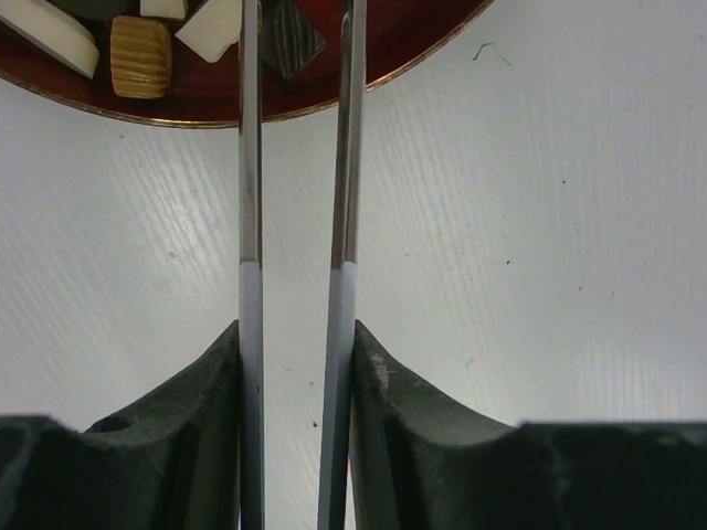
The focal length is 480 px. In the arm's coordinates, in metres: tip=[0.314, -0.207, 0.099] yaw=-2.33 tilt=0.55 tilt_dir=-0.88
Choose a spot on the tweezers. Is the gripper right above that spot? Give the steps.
Tweezers: pixel (339, 336)
Where the gripper would land: (285, 245)
Offset right in the picture ≈ 0.008 m
Offset up in the picture ≈ 0.012 m (as if seen from straight overhead; perspective puts the point's pixel below the landing spot)
Picture right, in the arm's axes = (cos(yaw), sin(yaw)) = (cos(-2.33), sin(-2.33)) = (-0.688, -0.725)
Picture up, in the arm's axes = (-sin(yaw), cos(yaw)) = (0.725, -0.688)
Move = offset right × picture right + offset up × picture up = 0.008 × (-0.688, -0.725) + 0.012 × (0.725, -0.688) = (0.003, -0.014) m
New position = tip + move = (0.314, -0.207) + (0.003, -0.014) = (0.317, -0.221) m
Distance to move = √(0.003² + (-0.014)²) = 0.014 m
Lined up (within 0.02 m)? 0.014 < 0.02, so yes
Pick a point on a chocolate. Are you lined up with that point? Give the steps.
Chocolate: pixel (291, 35)
Where the gripper would land: (285, 245)
Offset right in the picture ≈ 0.002 m
Offset up in the picture ≈ 0.090 m
Picture right, in the arm's axes = (cos(yaw), sin(yaw)) = (cos(-2.33), sin(-2.33)) = (-0.688, -0.725)
Picture up, in the arm's axes = (-sin(yaw), cos(yaw)) = (0.725, -0.688)
Move = offset right × picture right + offset up × picture up = 0.002 × (-0.688, -0.725) + 0.090 × (0.725, -0.688) = (0.064, -0.063) m
New position = tip + move = (0.314, -0.207) + (0.064, -0.063) = (0.378, -0.270) m
Distance to move = √(0.064² + (-0.063)²) = 0.090 m
Lined up (within 0.02 m)? 0.090 ≥ 0.02, so no
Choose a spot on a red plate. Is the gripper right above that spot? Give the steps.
Red plate: pixel (411, 24)
Where the gripper would land: (285, 245)
Offset right in the picture ≈ 0.051 m
Offset up in the picture ≈ 0.096 m
Picture right, in the arm's axes = (cos(yaw), sin(yaw)) = (cos(-2.33), sin(-2.33)) = (-0.688, -0.725)
Picture up, in the arm's axes = (-sin(yaw), cos(yaw)) = (0.725, -0.688)
Move = offset right × picture right + offset up × picture up = 0.051 × (-0.688, -0.725) + 0.096 × (0.725, -0.688) = (0.035, -0.103) m
New position = tip + move = (0.314, -0.207) + (0.035, -0.103) = (0.349, -0.310) m
Distance to move = √(0.035² + (-0.103)²) = 0.109 m
Lined up (within 0.02 m)? 0.109 ≥ 0.02, so no
